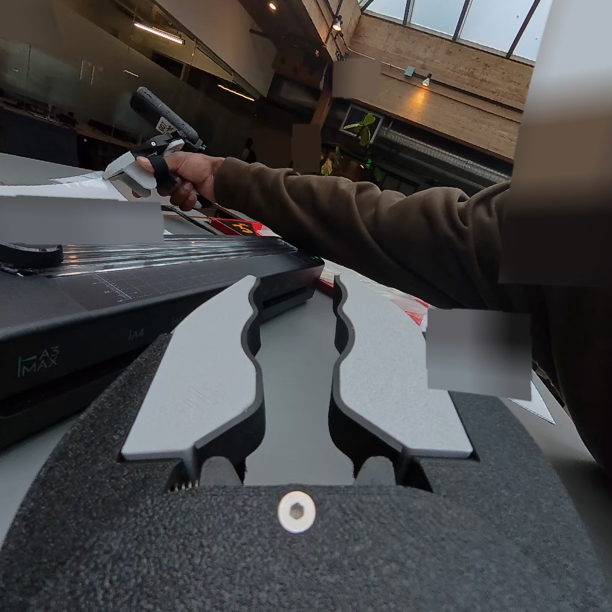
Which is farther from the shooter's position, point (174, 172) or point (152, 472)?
point (174, 172)

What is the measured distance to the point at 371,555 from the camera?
0.046 m

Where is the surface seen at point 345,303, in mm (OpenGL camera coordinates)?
(13, 1, -106)

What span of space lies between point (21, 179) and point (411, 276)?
201.4 centimetres

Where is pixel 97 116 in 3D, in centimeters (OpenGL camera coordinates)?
(-256.0, 233.2, -371.2)

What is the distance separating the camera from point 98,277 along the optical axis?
6.73 inches

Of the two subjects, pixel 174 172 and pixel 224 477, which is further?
pixel 174 172

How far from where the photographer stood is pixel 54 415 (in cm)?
14.9

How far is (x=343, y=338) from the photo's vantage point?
103 millimetres

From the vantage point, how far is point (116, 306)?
0.156m

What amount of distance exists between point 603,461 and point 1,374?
474mm

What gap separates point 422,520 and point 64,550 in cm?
5.6

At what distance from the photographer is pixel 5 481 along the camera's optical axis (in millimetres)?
130

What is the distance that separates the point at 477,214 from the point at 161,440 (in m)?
0.381

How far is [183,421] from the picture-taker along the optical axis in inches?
2.67

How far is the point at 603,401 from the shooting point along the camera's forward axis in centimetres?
28.5

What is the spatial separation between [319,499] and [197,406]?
3.4cm

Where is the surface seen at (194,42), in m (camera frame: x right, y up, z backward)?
(-1.583, 3.714, -4.274)

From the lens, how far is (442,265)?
36.8 cm

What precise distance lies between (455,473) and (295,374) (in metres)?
0.237
